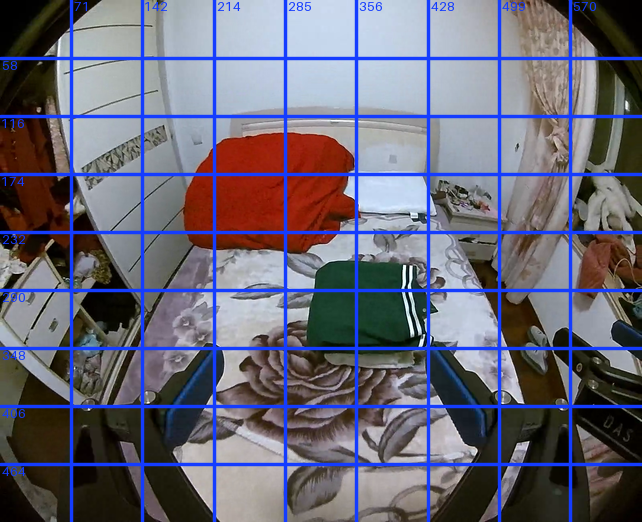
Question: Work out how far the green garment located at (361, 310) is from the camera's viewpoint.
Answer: 621 millimeters.

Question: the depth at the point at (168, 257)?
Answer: 1519 millimeters.

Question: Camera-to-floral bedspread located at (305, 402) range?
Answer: 584 millimeters.

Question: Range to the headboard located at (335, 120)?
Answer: 1238 millimeters.

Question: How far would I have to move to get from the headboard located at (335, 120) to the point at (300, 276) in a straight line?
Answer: 958 millimeters.

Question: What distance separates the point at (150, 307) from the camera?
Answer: 1336 millimeters.

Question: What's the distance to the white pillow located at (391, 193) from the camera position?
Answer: 1262 millimeters.

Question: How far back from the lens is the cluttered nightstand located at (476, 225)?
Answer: 1340 millimeters.

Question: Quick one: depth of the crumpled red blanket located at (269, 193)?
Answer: 1025 millimeters.

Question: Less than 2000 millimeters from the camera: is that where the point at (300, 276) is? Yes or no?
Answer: Yes.

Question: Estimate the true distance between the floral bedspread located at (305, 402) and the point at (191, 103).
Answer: 1791 millimeters.

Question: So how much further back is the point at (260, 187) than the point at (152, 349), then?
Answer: 330 millimeters.

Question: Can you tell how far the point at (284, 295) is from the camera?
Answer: 864 millimeters.

